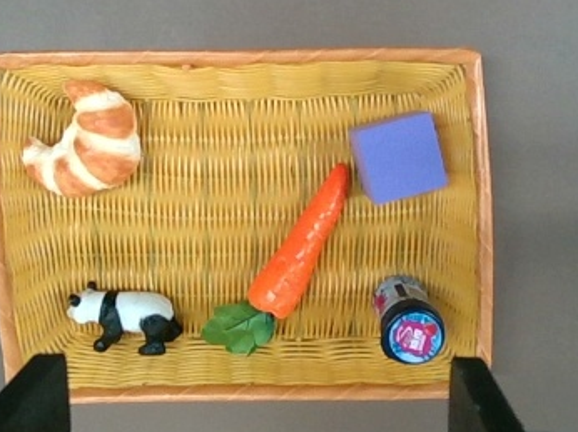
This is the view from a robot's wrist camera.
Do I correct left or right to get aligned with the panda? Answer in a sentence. Horizontally, the panda is offset from the gripper to the left.
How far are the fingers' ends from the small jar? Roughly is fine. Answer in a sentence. Measured from the fingertips, the small jar is 35 cm away.
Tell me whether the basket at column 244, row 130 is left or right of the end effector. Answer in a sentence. With the gripper as reference, the basket sits to the left.
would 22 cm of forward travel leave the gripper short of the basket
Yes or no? yes
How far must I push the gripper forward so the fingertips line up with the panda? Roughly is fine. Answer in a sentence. The panda lies ahead of the gripper tips, along the gripper axis, by 37 cm.
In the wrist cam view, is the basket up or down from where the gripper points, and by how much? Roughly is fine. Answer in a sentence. From the hand camera's perspective, the basket is offset from the gripper centerline by 4 cm up.
